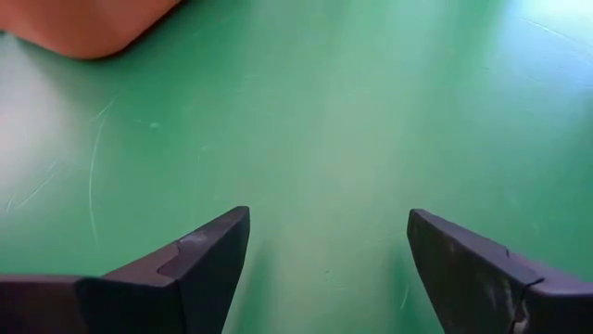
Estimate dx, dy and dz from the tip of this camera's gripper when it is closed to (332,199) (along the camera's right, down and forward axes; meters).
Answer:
(0.005, -0.006, 0.025)

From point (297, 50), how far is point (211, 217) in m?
0.117

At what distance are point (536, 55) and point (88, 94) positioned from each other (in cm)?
26.6

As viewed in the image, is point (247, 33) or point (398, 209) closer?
point (398, 209)

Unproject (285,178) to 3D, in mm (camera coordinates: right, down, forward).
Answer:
(-6, 4, 141)

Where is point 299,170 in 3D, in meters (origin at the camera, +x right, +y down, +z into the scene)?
(0.000, 0.000, 0.143)

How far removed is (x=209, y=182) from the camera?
142 millimetres

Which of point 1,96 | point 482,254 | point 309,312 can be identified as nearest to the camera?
point 482,254

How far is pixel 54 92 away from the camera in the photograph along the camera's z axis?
0.181 m

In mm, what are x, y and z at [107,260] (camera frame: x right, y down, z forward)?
(-81, 38, 126)

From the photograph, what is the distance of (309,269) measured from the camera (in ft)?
0.392

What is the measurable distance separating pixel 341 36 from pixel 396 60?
1.56 inches

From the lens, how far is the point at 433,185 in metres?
0.135

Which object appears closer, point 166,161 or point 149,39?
point 166,161

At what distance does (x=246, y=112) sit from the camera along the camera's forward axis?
163mm

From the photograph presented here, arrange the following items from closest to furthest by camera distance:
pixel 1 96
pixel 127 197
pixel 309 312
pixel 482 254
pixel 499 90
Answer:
pixel 482 254
pixel 309 312
pixel 127 197
pixel 499 90
pixel 1 96

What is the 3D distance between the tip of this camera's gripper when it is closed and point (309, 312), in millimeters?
34

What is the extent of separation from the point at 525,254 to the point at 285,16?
0.194 metres

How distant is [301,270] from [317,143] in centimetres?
6.2

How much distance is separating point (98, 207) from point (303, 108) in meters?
0.111

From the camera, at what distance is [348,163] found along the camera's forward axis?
14.3cm

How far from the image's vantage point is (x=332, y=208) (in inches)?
5.21

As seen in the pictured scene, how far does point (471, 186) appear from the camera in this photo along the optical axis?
0.133 meters

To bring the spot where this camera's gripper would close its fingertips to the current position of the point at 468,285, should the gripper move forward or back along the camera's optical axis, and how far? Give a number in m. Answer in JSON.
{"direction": "back", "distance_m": 0.038}

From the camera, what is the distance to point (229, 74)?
18.0 cm

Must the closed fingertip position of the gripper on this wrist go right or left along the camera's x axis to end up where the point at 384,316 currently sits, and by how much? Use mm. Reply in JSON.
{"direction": "right", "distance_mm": 21}

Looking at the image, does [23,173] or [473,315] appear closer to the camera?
[473,315]
